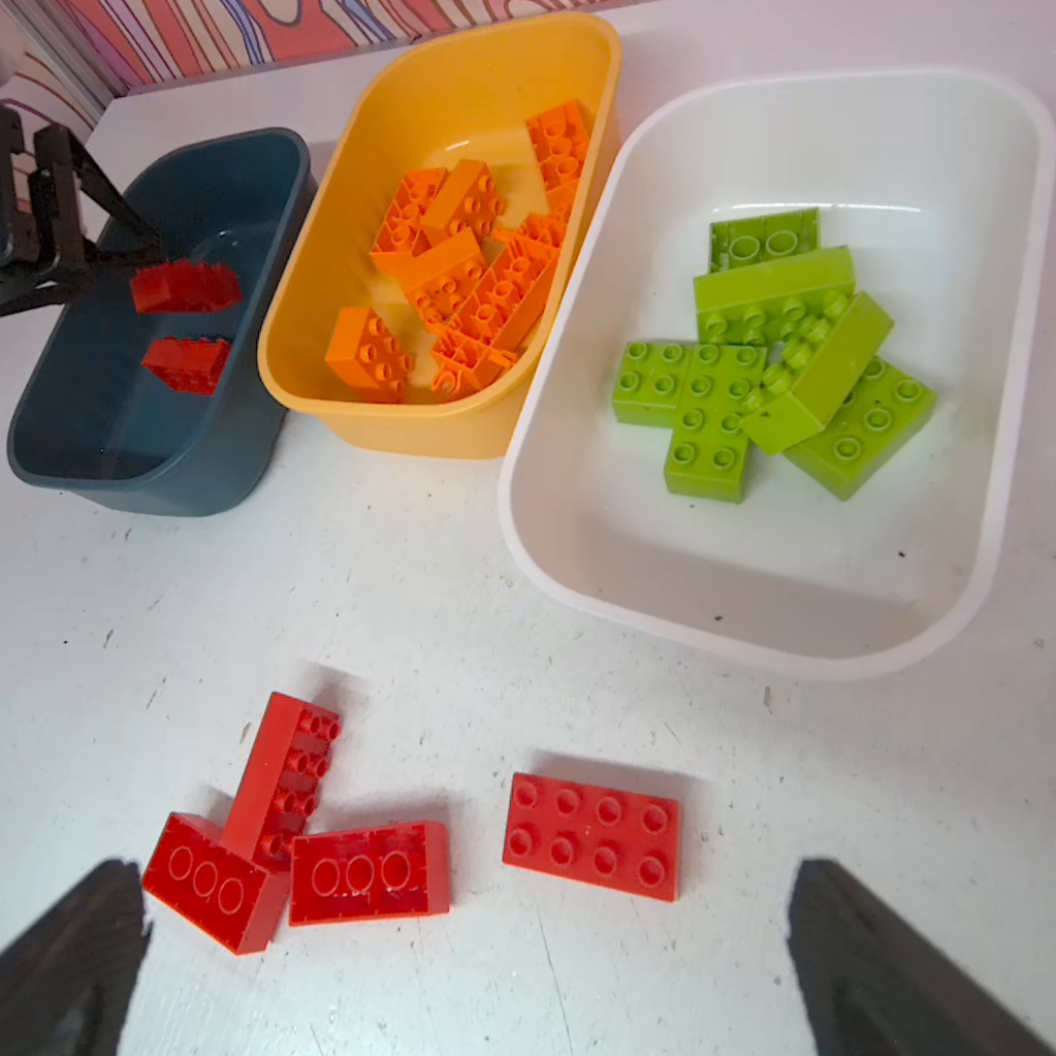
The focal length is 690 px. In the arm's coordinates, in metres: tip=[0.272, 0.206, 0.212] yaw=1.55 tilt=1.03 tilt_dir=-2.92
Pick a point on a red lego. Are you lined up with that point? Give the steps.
Red lego: pixel (589, 834)
Spot straight below the gripper: (654, 906)
Offset right in the picture ≈ -0.017 m
Offset up in the picture ≈ 0.023 m
Picture right, in the arm's axes = (cos(yaw), sin(yaw)) = (cos(1.55), sin(1.55)) = (0.021, 1.000)
Picture up, in the arm's axes = (-sin(yaw), cos(yaw)) = (-1.000, 0.021)
Move = offset right × picture right + offset up × picture up = -0.017 × (0.021, 1.000) + 0.023 × (-1.000, 0.021) = (-0.023, -0.017) m
New position = tip + move = (0.272, 0.206) + (-0.023, -0.017) = (0.249, 0.189) m
Length of the move = √((-0.023)² + (-0.017)²) = 0.029 m
Lined up (within 0.02 m)? 0.029 ≥ 0.02, so no
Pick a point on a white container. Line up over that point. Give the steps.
White container: pixel (809, 585)
Spot straight below the gripper: (654, 906)
Offset right in the picture ≈ 0.078 m
Offset up in the picture ≈ 0.106 m
Picture right, in the arm's axes = (cos(yaw), sin(yaw)) = (cos(1.55), sin(1.55)) = (0.021, 1.000)
Picture up, in the arm's axes = (-sin(yaw), cos(yaw)) = (-1.000, 0.021)
Move = offset right × picture right + offset up × picture up = 0.078 × (0.021, 1.000) + 0.106 × (-1.000, 0.021) = (-0.104, 0.080) m
New position = tip + move = (0.272, 0.206) + (-0.104, 0.080) = (0.168, 0.286) m
Length of the move = √((-0.104)² + 0.080²) = 0.131 m
Lined up before moving (within 0.02 m)? 0.131 ≥ 0.02, so no
